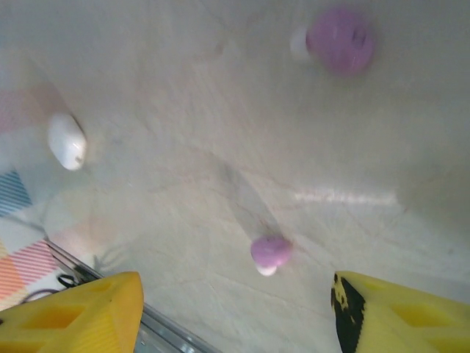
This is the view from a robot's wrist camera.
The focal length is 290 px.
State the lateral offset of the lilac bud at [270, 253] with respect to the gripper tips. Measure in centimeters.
right 1.8 centimeters
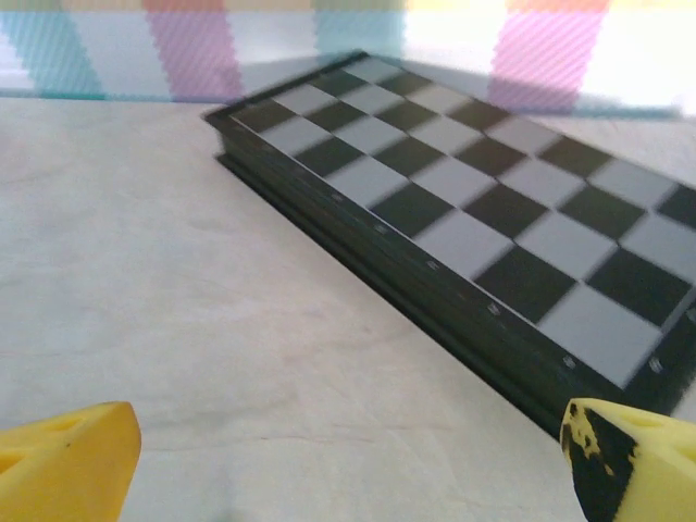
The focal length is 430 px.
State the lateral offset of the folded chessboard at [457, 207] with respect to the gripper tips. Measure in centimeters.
right 6.8 centimeters
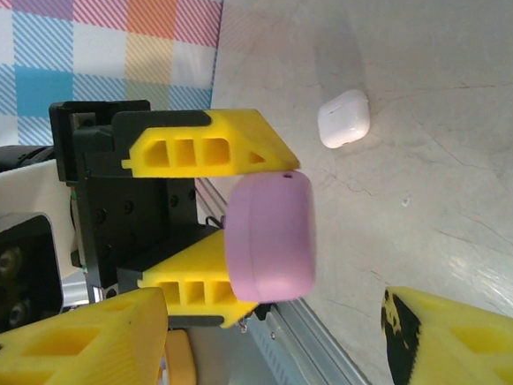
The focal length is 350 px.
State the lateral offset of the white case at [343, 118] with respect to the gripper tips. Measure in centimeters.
right 6.4 centimeters
